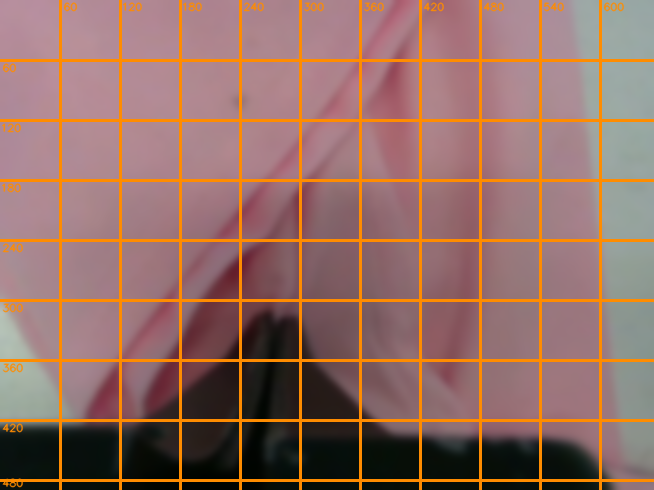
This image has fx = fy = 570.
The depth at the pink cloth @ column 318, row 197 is 164 millimetres.
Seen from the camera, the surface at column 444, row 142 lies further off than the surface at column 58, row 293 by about 24 millimetres.
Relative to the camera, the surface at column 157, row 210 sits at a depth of 157 millimetres.
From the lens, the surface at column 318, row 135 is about 164 millimetres away.
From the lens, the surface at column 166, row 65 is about 159 millimetres away.
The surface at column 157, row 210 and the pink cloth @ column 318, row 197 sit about 46 millimetres from each other.
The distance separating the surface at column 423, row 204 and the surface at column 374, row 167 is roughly 19 millimetres.
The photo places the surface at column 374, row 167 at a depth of 170 millimetres.
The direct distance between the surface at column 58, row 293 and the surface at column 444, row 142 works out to 121 millimetres.
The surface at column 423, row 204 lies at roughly 174 millimetres from the camera.
